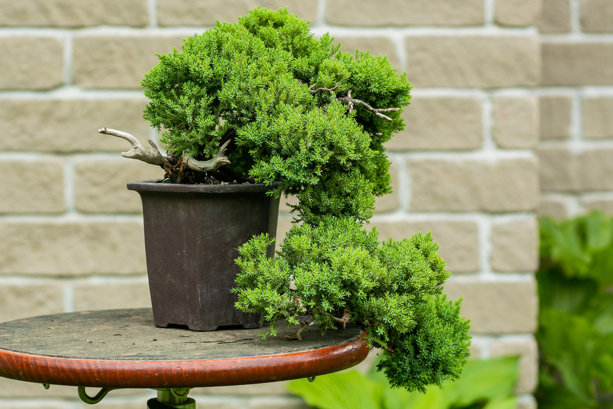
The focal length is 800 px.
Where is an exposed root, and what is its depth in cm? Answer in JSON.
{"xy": [138, 148], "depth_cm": 89.1}
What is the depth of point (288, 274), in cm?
82.8
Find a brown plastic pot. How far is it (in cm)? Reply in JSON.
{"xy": [201, 248], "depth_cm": 89.3}
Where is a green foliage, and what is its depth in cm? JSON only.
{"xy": [322, 179], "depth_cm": 88.8}
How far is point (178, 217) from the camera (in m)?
0.896
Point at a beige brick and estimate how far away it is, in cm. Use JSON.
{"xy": [473, 61], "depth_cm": 143.2}
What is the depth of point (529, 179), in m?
1.434
